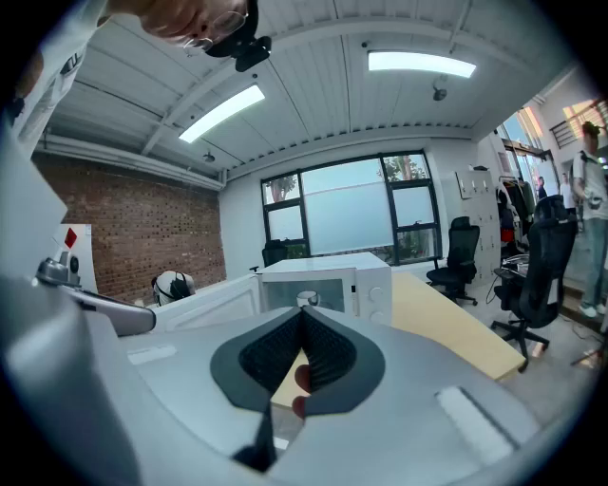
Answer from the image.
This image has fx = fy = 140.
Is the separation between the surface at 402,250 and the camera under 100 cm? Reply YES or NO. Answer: NO
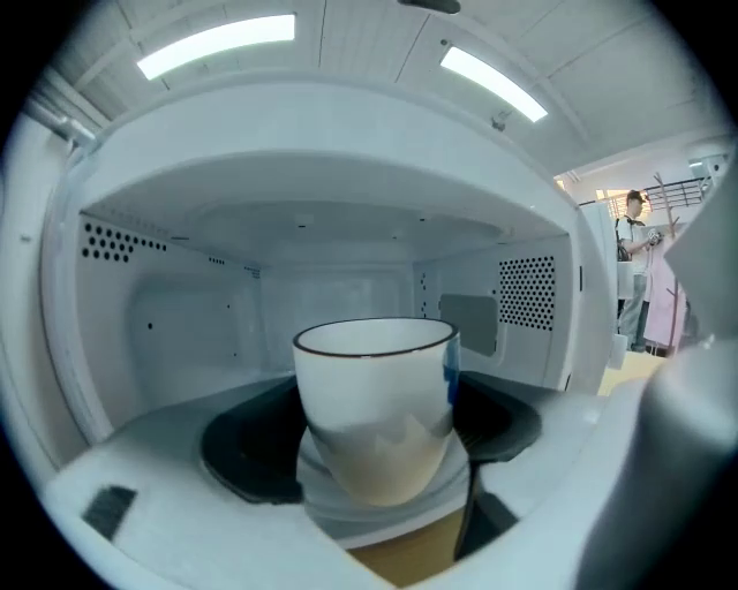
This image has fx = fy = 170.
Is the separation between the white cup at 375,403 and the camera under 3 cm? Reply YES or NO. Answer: NO
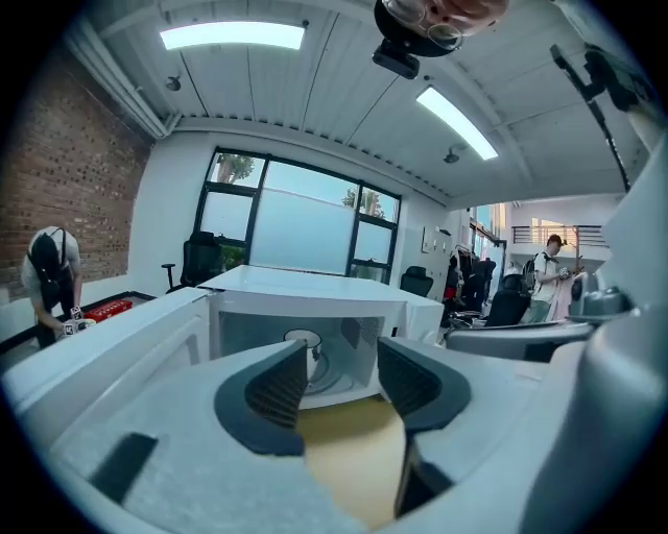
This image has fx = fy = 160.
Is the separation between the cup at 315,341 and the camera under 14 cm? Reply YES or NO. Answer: NO
